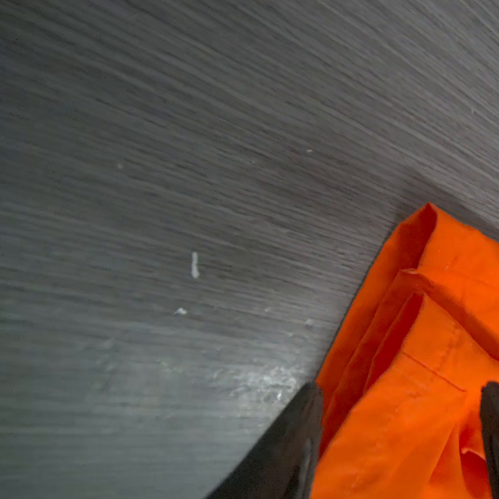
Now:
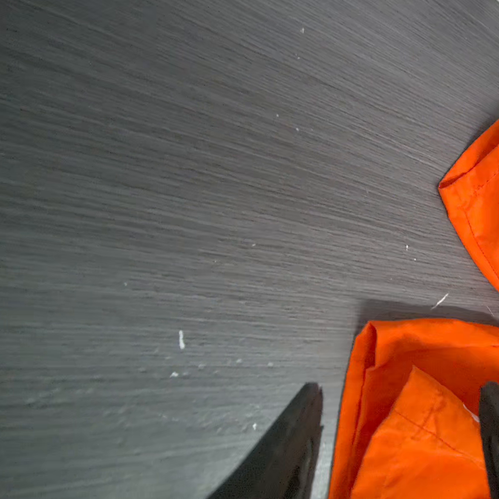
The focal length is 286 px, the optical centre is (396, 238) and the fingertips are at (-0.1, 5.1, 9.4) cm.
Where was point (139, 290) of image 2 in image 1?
[140, 181]
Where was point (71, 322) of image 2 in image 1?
[36, 207]
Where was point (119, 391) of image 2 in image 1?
[102, 320]
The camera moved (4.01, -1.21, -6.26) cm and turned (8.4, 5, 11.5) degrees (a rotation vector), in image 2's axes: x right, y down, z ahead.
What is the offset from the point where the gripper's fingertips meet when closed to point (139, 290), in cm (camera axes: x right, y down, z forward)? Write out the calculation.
Match in image 1: (140, 181)
Lens distortion: small
Corrected for the turn = (140, 181) rotated by (-8.4, -5, -11.5) degrees = (90, 279)
Shift in x = 90 - 139 = -49 px
Pixels from centre = 90 - 396 = -306 px
Depth = (focal length * move right - pixels from centre * move ahead) / shift = (286 * 4.01 - (-306) * (-6.26)) / (-49) = (1146.86 - 1915.56) / (-49) = -768.7 / (-49) = 15.7 cm
Right of the camera ≈ -14.2 cm
Down from the camera ≈ 2.7 cm
From the fingertips = (right, down, depth) - fingertips = (-14.2, 2.7, 15.7) - (-0.1, 5.1, 9.4) = (-14.1, -2.4, 6.3) cm
Between the fingers? no
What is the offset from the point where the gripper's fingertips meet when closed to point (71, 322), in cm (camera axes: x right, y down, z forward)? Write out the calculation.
Match in image 1: (36, 207)
Lens distortion: small
Corrected for the turn = (36, 207) rotated by (-8.4, -5, -11.5) degrees = (-37, 333)
Shift in x = -37 - 71 = -108 px
Pixels from centre = -37 - 396 = -433 px
Depth = (focal length * move right - pixels from centre * move ahead) / shift = (286 * 4.01 - (-433) * (-6.26)) / (-108) = (1146.86 - 2710.58) / (-108) = -1563.72 / (-108) = 14.5 cm
Right of the camera ≈ -16.5 cm
Down from the camera ≈ 4.0 cm
From the fingertips = (right, down, depth) - fingertips = (-16.5, 4.0, 14.5) - (-0.1, 5.1, 9.4) = (-16.4, -1.1, 5.1) cm
Between the fingers? no
